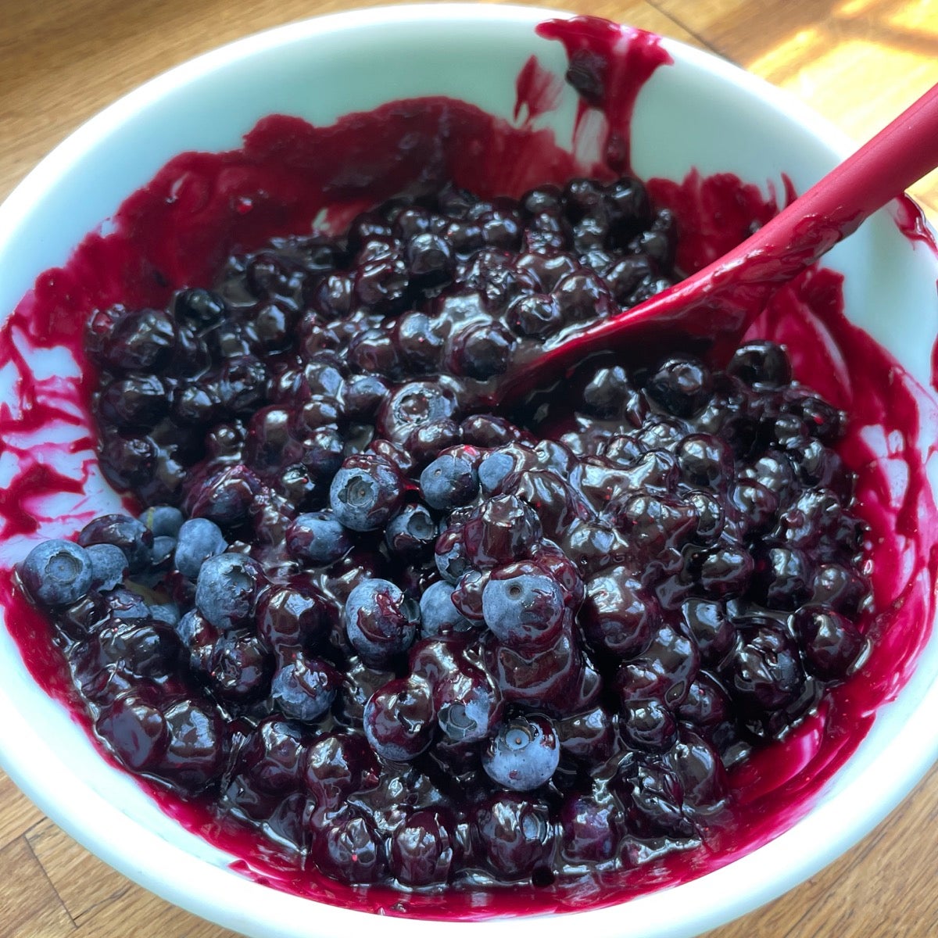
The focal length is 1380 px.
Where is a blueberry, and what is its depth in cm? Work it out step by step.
Position in the image: (380, 619)
Edges: (366, 580), (392, 655)
Apparent size = sqrt((392 - 366)^2 + (655 - 580)^2) = 79 px
True size ≈ 1.5 cm
Depth = focal length * true size / apparent size = 1380 * 1.5 / 79 = 26.2 cm
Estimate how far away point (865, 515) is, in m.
0.293
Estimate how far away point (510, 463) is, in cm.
26.7
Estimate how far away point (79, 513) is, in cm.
29.7
